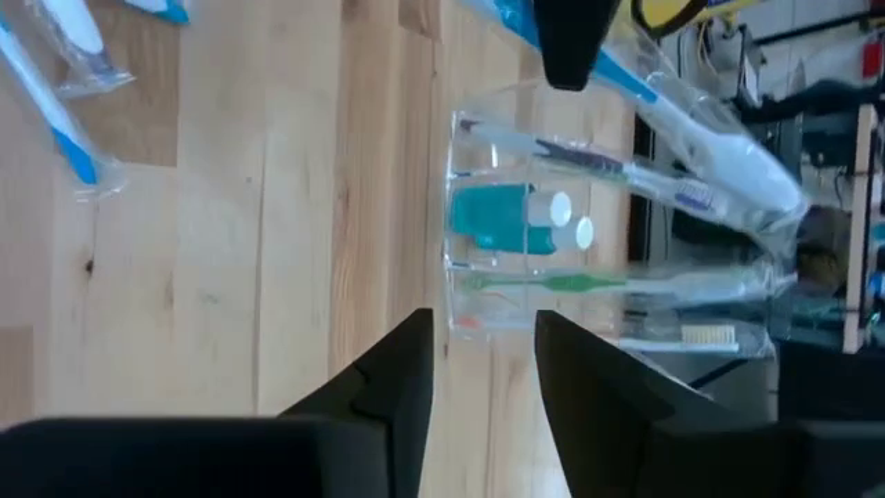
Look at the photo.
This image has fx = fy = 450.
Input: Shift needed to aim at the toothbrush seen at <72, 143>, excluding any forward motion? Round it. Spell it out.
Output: left: seventeen centimetres / up: three centimetres
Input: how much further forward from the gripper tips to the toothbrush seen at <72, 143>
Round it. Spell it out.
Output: nine centimetres
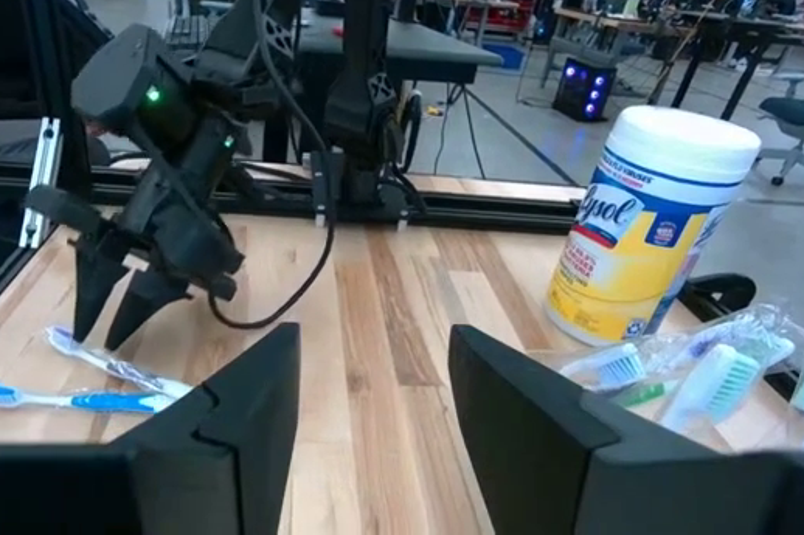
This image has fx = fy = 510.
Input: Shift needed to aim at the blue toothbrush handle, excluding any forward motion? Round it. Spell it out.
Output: left: eighteen centimetres / down: seventeen centimetres
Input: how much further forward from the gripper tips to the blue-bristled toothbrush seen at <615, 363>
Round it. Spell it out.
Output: eleven centimetres
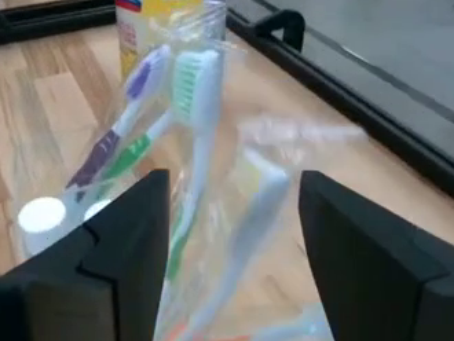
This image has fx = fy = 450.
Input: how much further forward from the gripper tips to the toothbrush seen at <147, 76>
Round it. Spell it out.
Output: ten centimetres
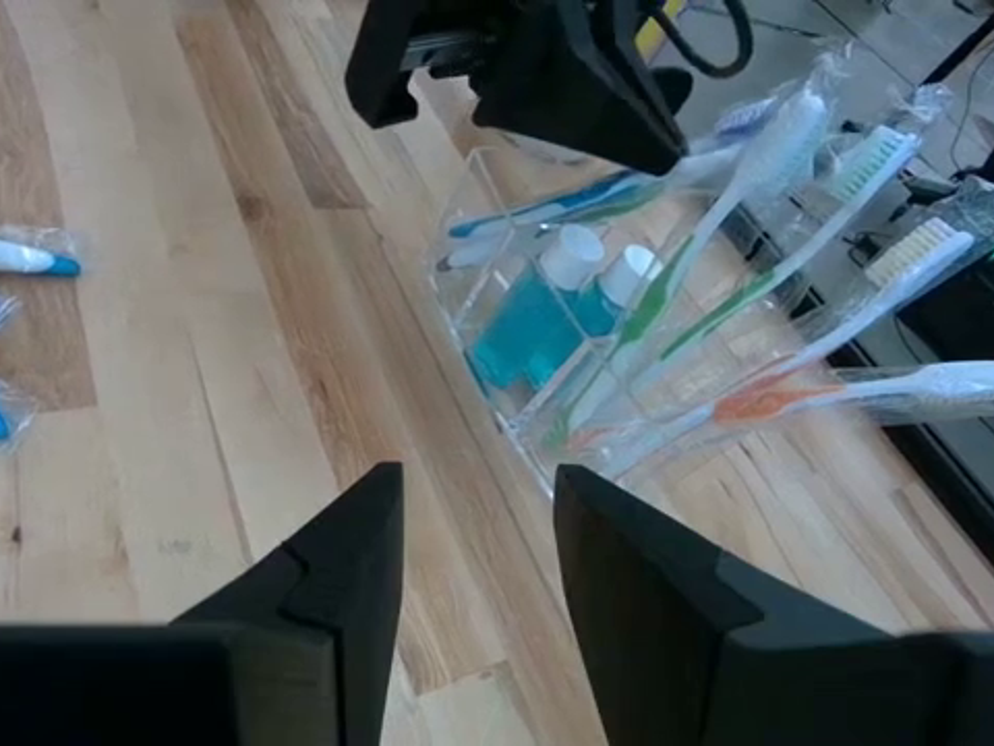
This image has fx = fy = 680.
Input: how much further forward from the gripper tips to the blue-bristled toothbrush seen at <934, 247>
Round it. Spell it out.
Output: fourteen centimetres
